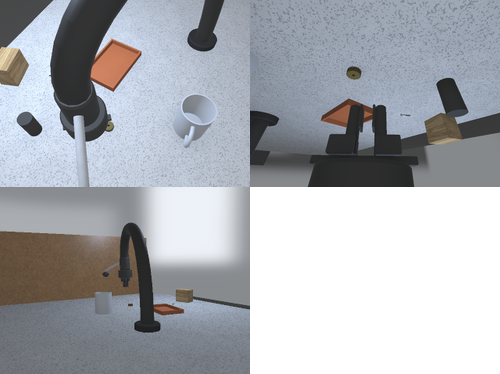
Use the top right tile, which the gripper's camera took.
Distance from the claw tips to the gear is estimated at 99 mm.
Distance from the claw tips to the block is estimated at 307 mm.
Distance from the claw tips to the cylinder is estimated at 159 mm.
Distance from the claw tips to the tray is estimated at 272 mm.
